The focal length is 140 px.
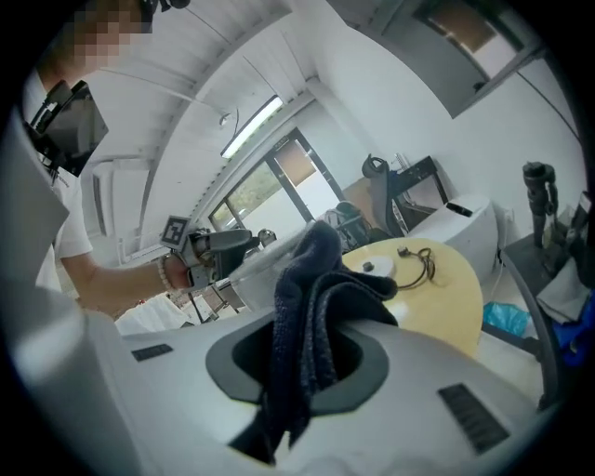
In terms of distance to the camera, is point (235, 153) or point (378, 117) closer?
point (378, 117)

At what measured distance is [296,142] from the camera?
2586mm

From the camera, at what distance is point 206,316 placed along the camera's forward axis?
10.830ft

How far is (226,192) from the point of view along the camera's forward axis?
3.397 metres

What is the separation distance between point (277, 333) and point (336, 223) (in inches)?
41.91

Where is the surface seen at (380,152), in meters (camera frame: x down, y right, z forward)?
(-1.160, 1.134, 1.621)

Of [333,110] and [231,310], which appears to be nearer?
[333,110]

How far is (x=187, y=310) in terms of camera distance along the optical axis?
9.637 ft

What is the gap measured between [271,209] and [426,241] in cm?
313.9

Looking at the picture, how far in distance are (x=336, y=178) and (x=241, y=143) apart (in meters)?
1.707

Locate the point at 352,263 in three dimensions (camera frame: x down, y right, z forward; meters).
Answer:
(0.110, 0.205, 0.511)

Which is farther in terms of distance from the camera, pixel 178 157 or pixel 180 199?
pixel 180 199

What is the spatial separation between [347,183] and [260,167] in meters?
1.965

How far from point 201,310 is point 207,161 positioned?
392.1cm

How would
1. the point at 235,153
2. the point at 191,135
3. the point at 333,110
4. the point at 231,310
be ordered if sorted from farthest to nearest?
the point at 231,310 → the point at 235,153 → the point at 333,110 → the point at 191,135

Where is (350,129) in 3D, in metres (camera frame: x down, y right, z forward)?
(-1.613, 0.773, 1.771)

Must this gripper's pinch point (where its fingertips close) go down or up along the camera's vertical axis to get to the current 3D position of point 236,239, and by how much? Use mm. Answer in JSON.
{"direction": "up", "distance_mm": 45}

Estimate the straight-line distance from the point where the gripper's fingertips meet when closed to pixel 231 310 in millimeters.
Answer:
4269

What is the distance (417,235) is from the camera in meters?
0.754

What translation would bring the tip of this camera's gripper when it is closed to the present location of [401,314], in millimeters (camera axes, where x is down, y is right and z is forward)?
(100, 202, 105)

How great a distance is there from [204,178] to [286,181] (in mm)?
1880

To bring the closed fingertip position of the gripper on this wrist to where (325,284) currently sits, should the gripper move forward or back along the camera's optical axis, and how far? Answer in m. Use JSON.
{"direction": "back", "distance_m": 0.023}

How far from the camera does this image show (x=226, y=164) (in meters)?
2.716

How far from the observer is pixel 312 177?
271.3 cm

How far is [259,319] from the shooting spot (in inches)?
2.92

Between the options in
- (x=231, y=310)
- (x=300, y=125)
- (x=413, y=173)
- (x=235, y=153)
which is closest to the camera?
(x=413, y=173)

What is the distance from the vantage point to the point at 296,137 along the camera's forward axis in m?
2.542
